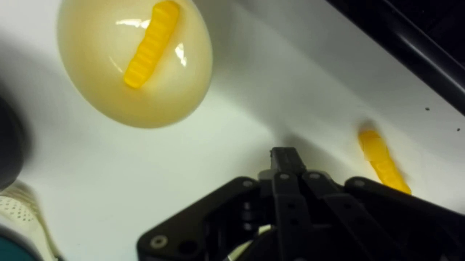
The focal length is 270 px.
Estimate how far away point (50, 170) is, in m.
0.229
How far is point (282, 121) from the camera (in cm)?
17.5
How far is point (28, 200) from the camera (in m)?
0.248
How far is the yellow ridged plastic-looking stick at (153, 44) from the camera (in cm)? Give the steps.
Actual size: about 1.3 cm
Edges: (142, 40), (165, 49)
Apparent size = sqrt((165 - 142)^2 + (49 - 40)^2) = 25 px
Distance = focal length * actual size / apparent size = 270 * 1.3 / 25 = 14.0 cm
